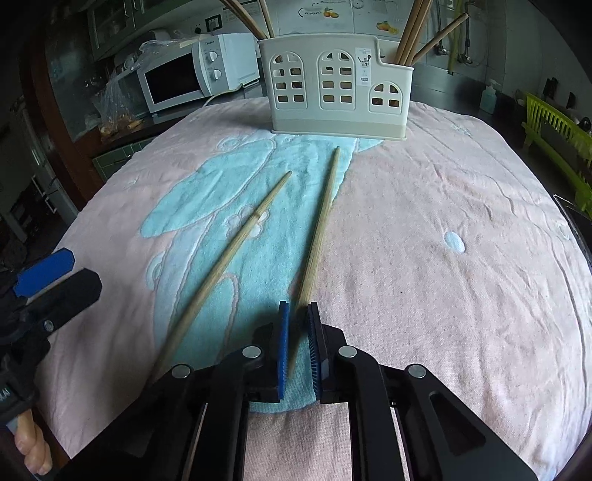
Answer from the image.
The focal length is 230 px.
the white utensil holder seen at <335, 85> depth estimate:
22.1 cm
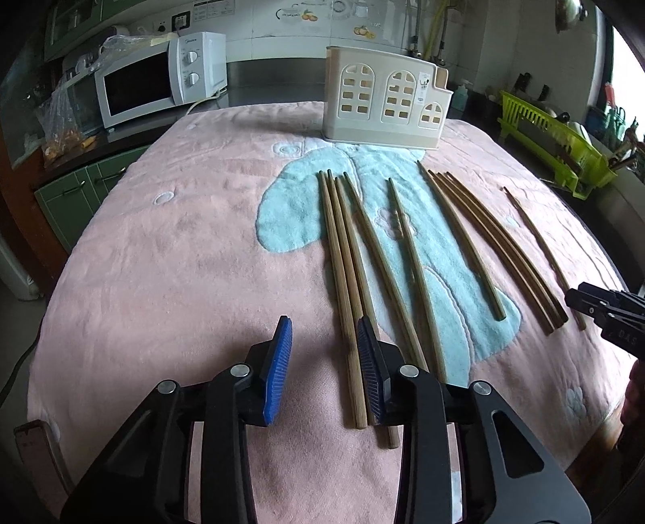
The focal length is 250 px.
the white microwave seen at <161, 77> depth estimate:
47.6 cm
